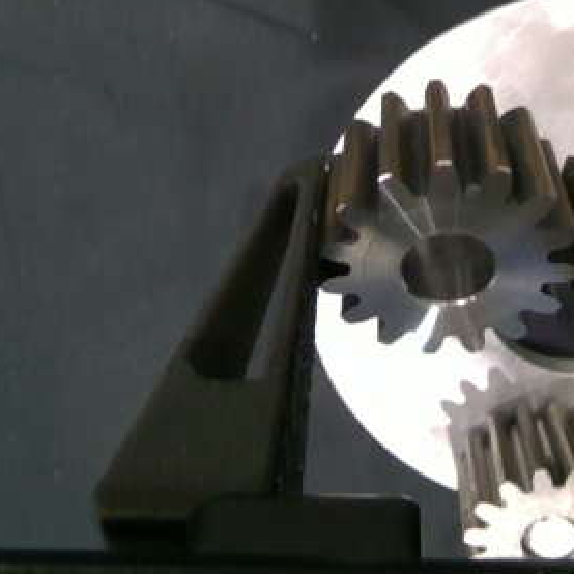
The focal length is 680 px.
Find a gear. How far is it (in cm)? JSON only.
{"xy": [448, 214], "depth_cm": 10.4}
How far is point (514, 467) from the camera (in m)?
0.162
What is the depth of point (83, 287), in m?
0.176
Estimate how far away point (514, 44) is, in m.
0.148
